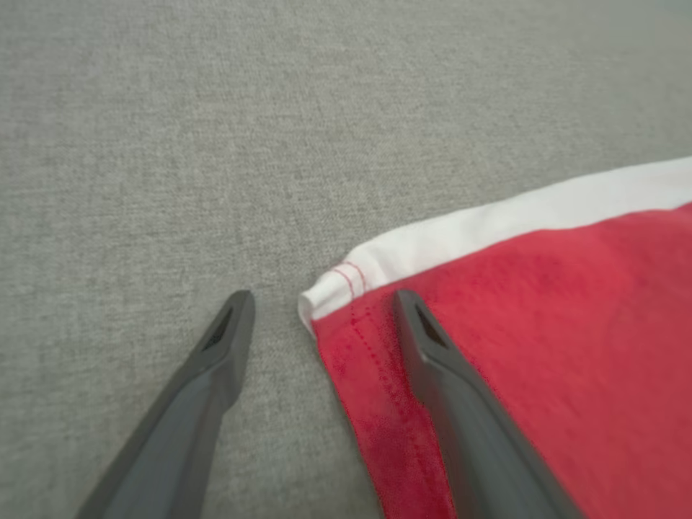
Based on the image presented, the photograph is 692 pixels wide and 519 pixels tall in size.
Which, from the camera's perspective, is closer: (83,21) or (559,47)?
(83,21)

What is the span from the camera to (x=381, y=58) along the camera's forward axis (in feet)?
0.523

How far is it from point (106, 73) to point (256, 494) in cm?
13.9

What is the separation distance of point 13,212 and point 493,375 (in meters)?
0.140

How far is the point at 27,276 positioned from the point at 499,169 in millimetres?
160

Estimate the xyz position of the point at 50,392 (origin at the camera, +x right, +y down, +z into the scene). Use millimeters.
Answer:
(-67, 30, 74)

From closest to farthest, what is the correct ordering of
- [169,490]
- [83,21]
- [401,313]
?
[169,490], [401,313], [83,21]

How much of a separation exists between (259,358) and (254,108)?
0.289 feet

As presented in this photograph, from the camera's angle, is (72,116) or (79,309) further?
(72,116)

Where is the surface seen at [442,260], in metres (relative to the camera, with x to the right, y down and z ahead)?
(0.031, 0.000, 0.114)

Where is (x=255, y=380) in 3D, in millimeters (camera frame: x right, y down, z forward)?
(-23, 31, 87)

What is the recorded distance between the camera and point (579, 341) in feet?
0.366

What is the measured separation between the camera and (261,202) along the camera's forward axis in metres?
0.110

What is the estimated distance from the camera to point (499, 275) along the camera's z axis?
0.377 ft

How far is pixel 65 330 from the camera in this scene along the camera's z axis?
0.264 feet

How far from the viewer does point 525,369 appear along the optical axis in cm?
10.3

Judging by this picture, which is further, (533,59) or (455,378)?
(533,59)

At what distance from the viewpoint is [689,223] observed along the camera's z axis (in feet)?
0.469

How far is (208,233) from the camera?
0.330 feet

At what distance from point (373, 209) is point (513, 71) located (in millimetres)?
128

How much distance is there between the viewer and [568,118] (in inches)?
6.97

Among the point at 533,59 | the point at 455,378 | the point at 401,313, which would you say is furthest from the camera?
the point at 533,59

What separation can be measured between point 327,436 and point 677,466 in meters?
0.103
